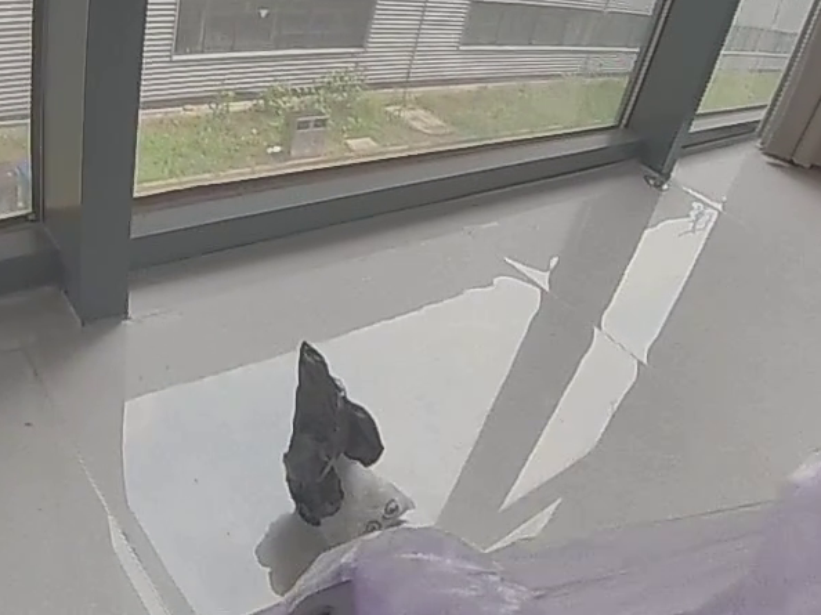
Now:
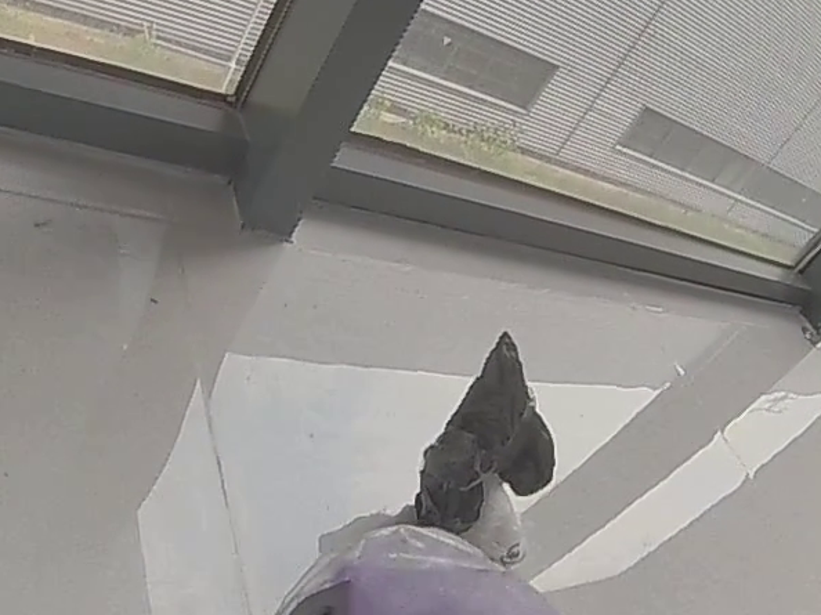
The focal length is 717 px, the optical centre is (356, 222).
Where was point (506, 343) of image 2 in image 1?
[306, 350]
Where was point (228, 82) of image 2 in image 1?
[25, 193]
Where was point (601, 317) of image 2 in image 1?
[445, 256]
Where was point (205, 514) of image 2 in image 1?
[129, 581]
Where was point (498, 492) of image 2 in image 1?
[352, 470]
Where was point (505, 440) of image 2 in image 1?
[335, 429]
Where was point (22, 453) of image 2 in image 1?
out of view
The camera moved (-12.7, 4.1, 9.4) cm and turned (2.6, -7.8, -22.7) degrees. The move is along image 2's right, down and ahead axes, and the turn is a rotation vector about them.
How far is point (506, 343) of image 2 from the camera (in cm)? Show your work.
Same point in image 1: (306, 350)
Lens distortion: small
Corrected for the turn = (306, 350) rotated by (-2.6, 7.8, 22.7) degrees = (349, 372)
Shift in x = 349 - 506 = -157 px
Pixels from centre = 349 - 356 = -7 px
Depth = (focal length · move right - pixels from centre · move ahead) / shift = (717 · (-12.7) - (-7) · 9.4) / (-157) = (-9105.9 - (-65.8)) / (-157) = -9040.1 / (-157) = 57.6 cm
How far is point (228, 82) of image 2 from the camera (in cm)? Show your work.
Same point in image 1: (25, 193)
Lens distortion: too large to triangulate
Estimated depth ≈ 85.6 cm
